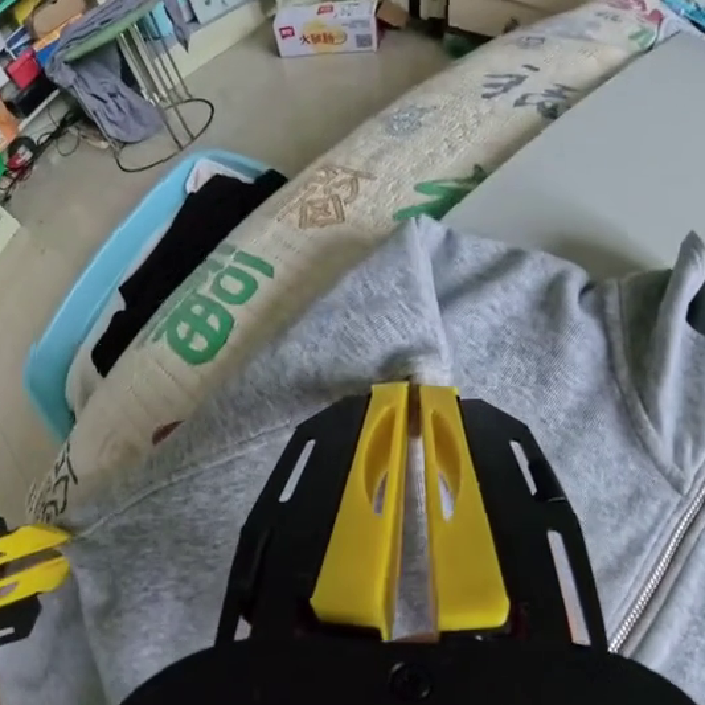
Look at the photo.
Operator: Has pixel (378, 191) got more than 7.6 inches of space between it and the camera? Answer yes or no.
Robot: Yes
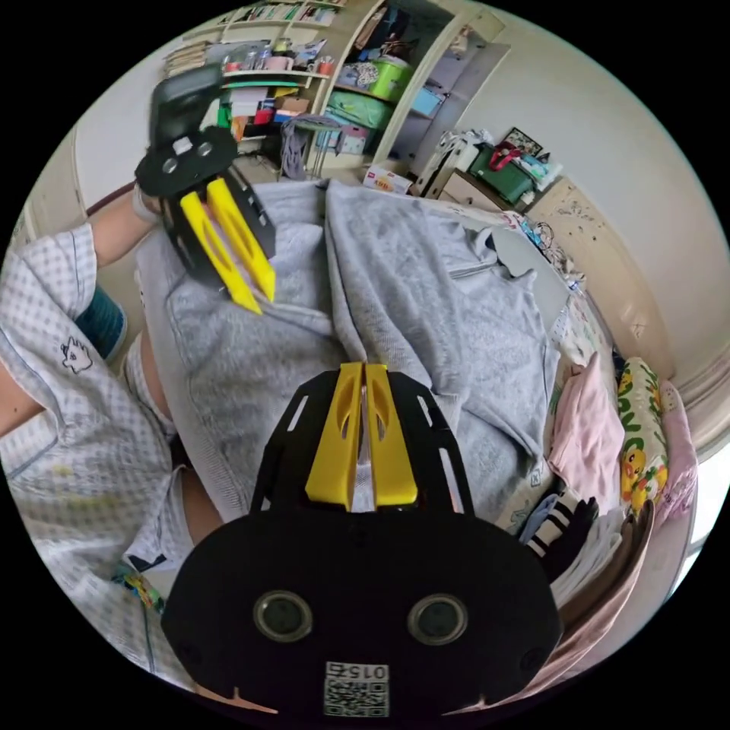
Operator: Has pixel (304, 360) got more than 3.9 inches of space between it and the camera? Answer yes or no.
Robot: Yes
